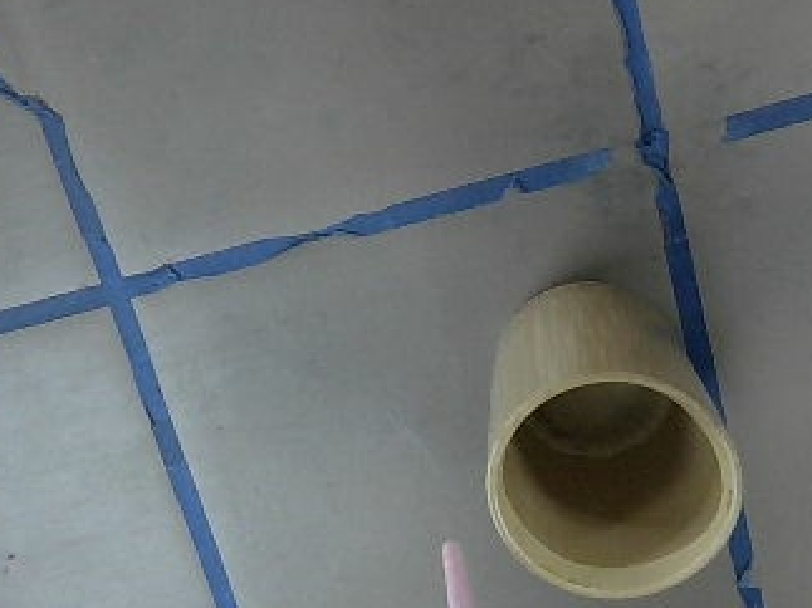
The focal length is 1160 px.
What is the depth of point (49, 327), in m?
0.518
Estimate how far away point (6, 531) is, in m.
0.550
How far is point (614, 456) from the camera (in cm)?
49.8
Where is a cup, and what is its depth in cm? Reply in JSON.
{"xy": [612, 458], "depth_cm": 49.7}
